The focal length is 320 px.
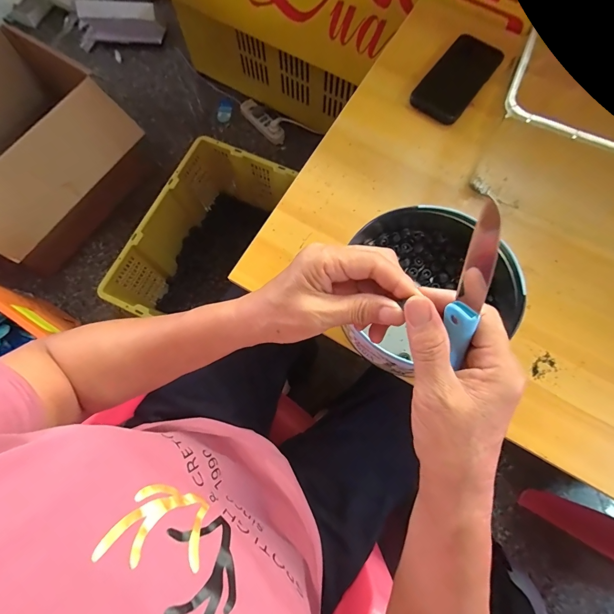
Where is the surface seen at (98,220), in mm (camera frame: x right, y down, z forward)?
(-627, -261, 977)

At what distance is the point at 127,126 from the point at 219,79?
44.5 cm

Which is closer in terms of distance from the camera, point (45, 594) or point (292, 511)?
point (45, 594)

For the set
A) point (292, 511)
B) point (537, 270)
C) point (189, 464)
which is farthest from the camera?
point (537, 270)

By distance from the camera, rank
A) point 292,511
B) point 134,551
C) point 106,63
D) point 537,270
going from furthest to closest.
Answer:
point 106,63 → point 537,270 → point 292,511 → point 134,551

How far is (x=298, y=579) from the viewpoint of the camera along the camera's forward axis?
0.235 m

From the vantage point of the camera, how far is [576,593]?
77.2 centimetres

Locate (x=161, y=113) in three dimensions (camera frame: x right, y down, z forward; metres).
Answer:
(-0.515, -0.683, 1.145)

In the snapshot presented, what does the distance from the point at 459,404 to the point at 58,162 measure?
0.969m

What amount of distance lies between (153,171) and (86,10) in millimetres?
667

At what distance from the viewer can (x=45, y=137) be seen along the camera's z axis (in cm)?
73.7

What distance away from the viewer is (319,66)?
861mm

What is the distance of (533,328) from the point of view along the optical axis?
410mm

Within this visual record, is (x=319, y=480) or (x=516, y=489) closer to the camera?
(x=319, y=480)

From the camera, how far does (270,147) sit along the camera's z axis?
109.7 centimetres

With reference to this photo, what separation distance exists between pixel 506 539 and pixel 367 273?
3.076ft

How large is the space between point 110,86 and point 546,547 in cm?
188.0

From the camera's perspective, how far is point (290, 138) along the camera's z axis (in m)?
1.084

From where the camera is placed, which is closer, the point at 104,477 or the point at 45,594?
the point at 45,594

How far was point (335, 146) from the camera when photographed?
1.567ft

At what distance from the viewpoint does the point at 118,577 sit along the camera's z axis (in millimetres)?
162

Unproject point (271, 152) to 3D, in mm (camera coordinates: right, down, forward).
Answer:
(-120, -527, 1107)

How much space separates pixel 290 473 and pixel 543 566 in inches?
32.62
